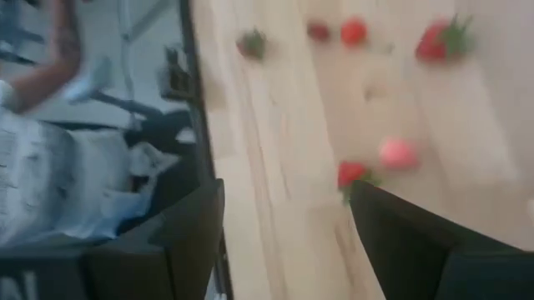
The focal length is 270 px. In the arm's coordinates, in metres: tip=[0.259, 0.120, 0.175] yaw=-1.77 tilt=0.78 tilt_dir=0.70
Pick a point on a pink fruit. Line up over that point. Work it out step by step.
Pink fruit: at (399, 158)
Spot straight below the gripper: (397, 184)
Gap right in the image ≈ 0.009 m
Gap up in the image ≈ 0.022 m
Image right, in the arm's axes = (cos(yaw), sin(yaw)) = (cos(-1.77), sin(-1.77)) = (-0.198, -0.980)
Image up, in the arm's axes = (-sin(yaw), cos(yaw)) = (0.980, -0.198)
Move = gap right · image right + gap up · image up = 0.009 · (-0.198, -0.980) + 0.022 · (0.980, -0.198) = (0.020, -0.013) m
Goal = tip + move = (0.259, 0.120) + (0.020, -0.013) = (0.279, 0.107) m
Length of the move = √(0.020² + (-0.013)²) = 0.024 m
Lined up before moving (within 0.02 m)? 0.024 ≥ 0.02, so no
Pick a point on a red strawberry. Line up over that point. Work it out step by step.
Red strawberry: at (318, 28)
Spot straight below the gripper: (397, 184)
Gap right in the image ≈ -0.066 m
Gap up in the image ≈ 0.166 m
Image right, in the arm's axes = (cos(yaw), sin(yaw)) = (cos(-1.77), sin(-1.77)) = (-0.198, -0.980)
Image up, in the arm's axes = (-sin(yaw), cos(yaw)) = (0.980, -0.198)
Move = gap right · image right + gap up · image up = -0.066 · (-0.198, -0.980) + 0.166 · (0.980, -0.198) = (0.176, 0.032) m
Goal = tip + move = (0.259, 0.120) + (0.176, 0.032) = (0.435, 0.152) m
Length of the move = √(0.176² + 0.032²) = 0.179 m
Lined up before moving (within 0.02 m)? 0.179 ≥ 0.02, so no
